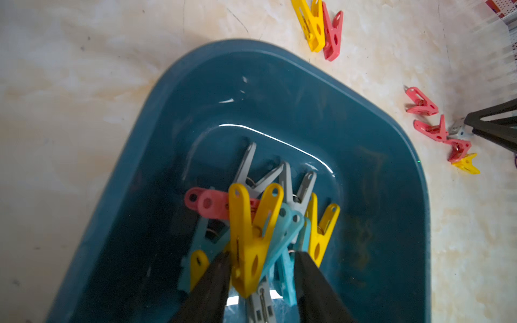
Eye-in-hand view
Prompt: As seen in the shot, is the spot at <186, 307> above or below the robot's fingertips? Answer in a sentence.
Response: In the shot, the spot at <186, 307> is below the robot's fingertips.

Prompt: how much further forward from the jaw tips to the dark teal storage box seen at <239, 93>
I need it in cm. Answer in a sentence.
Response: Along the tool axis, the dark teal storage box seen at <239, 93> sits beyond the tool tip by 4.8 centimetres.

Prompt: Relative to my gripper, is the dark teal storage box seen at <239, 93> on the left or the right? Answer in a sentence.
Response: The dark teal storage box seen at <239, 93> lies to the gripper's left.

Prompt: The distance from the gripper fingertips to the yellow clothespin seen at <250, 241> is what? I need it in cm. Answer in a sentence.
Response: The gap from the gripper tips to the yellow clothespin seen at <250, 241> is around 1.6 centimetres.

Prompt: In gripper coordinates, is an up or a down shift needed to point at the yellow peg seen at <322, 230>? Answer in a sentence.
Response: To aim directly at the yellow peg seen at <322, 230>, the end effector must shift, in its own frame, down.

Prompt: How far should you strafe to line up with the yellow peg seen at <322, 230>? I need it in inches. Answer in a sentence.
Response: Measured sideways from the fingers, the position of the yellow peg seen at <322, 230> is 1.9 inches to the right.

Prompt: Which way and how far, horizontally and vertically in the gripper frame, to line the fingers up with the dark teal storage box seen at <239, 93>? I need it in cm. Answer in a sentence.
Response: Aligning the claw with the dark teal storage box seen at <239, 93> in the gripper frame takes 1.3 centimetres to the left and 7.2 centimetres up.

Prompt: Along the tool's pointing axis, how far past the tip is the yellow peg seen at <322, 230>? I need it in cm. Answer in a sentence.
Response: To be level with the yellow peg seen at <322, 230>, the gripper must still advance 4.5 centimetres.

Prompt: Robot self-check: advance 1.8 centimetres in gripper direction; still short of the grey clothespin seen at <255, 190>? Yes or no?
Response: Yes.

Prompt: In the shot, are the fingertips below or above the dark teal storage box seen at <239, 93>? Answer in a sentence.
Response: In the shot, the fingertips are below the dark teal storage box seen at <239, 93>.

